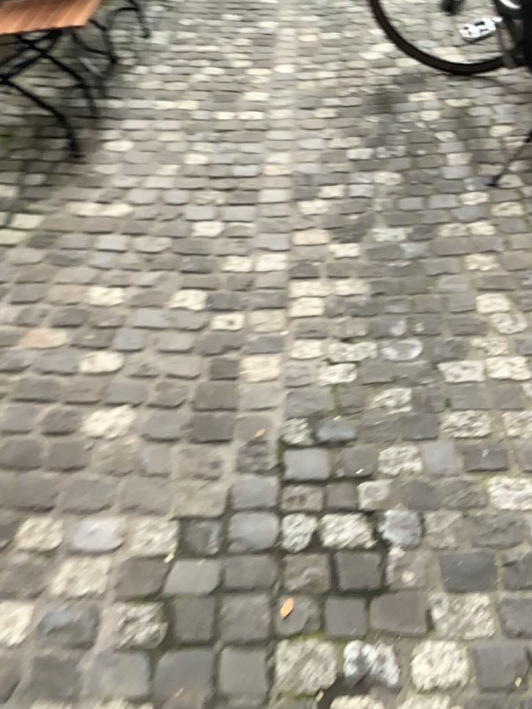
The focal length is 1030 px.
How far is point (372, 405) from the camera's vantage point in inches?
91.3

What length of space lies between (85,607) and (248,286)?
1157 millimetres

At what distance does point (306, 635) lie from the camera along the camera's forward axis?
1797mm

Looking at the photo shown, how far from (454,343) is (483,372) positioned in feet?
0.45

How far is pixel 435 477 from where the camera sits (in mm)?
2100

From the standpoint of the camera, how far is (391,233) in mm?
3009

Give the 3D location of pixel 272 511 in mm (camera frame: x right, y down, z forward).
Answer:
(13, 309, 2060)

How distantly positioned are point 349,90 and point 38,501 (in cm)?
250

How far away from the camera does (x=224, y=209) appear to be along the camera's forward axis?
319cm

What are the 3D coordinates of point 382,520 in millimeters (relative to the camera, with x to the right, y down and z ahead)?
(226, 321, 2013)

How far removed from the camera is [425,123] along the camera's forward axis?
3698mm

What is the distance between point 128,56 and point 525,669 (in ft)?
11.3

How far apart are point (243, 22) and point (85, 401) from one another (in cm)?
300

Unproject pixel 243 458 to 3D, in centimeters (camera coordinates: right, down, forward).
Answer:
(-5, 22, 220)

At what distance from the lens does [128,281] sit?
111 inches

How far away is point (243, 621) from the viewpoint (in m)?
1.83

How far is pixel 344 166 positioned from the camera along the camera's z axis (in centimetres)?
344
